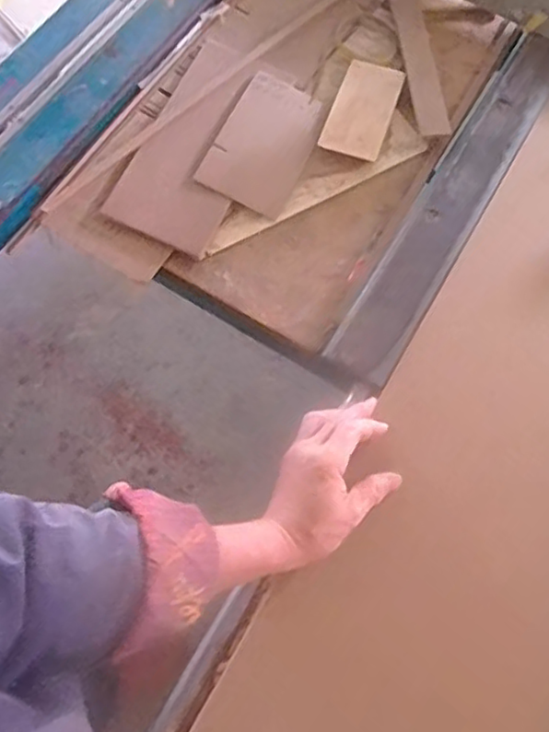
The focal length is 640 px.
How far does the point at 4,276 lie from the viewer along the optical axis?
5.053ft

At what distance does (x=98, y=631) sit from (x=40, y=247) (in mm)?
1313

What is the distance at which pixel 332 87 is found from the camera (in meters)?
0.772

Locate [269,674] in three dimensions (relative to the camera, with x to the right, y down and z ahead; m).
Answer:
(-0.004, 0.257, 0.555)

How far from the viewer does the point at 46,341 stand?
1562 millimetres

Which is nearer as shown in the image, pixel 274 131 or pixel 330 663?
pixel 330 663

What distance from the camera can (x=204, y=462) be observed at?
4.677 ft

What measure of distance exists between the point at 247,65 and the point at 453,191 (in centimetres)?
29.9

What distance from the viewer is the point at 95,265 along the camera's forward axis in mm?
1577

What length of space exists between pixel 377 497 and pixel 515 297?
0.269 m

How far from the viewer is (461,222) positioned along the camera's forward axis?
2.238ft

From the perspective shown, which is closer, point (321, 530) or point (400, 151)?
point (321, 530)

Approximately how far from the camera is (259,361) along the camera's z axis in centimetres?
148.6

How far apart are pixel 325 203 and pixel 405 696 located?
502 mm

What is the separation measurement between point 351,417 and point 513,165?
36.4cm

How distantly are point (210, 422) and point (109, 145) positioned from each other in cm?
83.4

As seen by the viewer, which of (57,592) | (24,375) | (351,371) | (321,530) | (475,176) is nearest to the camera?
(57,592)

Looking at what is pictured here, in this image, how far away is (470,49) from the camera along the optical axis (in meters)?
0.804

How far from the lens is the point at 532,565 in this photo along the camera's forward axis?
0.593 m

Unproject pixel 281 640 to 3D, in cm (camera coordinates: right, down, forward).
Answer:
(0.7, 23.5, 56.7)

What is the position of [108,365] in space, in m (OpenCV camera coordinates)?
(-0.383, -0.004, 1.496)

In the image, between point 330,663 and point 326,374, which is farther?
point 326,374

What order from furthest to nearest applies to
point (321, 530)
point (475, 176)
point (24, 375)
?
1. point (24, 375)
2. point (475, 176)
3. point (321, 530)
